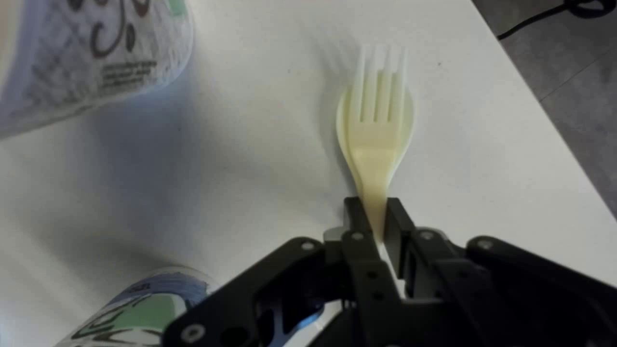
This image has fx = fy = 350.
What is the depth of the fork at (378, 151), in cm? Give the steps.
Real span ≈ 7.9 cm
Edges: (378, 73), (378, 241)
Span in pixels = 241 - 73 = 168 px
Depth = focal length * real span / span in pixels = 350 * 7.9 / 168 = 16.5 cm
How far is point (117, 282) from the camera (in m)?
0.196
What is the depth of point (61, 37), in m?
0.065
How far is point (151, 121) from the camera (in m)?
0.172
